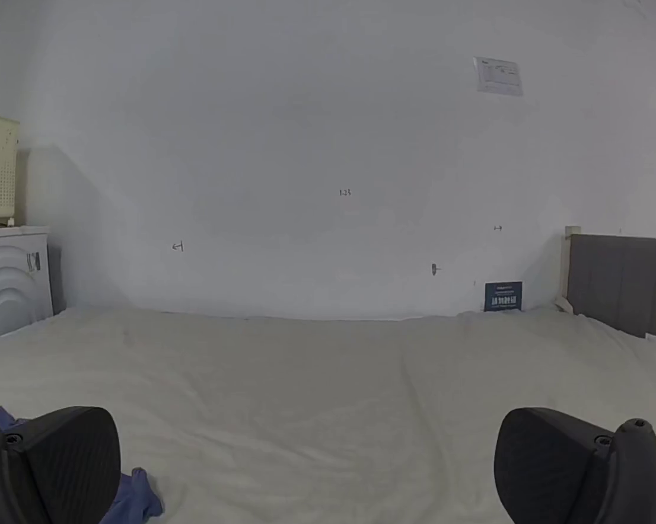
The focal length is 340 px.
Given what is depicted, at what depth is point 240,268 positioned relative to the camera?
1.219 meters

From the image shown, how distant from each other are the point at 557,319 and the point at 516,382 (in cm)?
57.7

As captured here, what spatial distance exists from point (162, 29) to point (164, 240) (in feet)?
3.055

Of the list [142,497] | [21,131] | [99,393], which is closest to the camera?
[142,497]

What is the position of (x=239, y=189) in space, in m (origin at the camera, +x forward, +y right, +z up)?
(1.193, -0.323, 0.265)

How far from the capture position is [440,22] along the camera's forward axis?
1.123 metres

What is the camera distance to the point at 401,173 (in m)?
1.195

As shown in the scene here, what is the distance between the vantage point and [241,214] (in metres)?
1.202

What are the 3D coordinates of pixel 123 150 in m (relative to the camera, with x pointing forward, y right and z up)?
(1.169, -0.836, 0.456)

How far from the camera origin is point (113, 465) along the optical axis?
0.071 m

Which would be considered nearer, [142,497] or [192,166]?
[142,497]

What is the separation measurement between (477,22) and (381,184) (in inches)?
34.30

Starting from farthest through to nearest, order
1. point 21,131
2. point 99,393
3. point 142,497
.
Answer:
point 21,131
point 99,393
point 142,497

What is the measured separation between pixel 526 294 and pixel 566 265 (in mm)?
206

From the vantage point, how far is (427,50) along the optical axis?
3.741ft

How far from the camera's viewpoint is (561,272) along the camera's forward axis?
3.936 ft

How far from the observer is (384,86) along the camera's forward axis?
3.801ft

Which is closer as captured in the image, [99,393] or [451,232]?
[99,393]

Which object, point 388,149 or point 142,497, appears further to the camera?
point 388,149

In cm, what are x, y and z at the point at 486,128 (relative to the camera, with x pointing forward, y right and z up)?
(118.0, 63.2, 51.5)

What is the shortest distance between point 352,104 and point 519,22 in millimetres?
928

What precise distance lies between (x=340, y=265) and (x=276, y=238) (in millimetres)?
252

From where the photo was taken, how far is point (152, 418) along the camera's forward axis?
0.481 meters
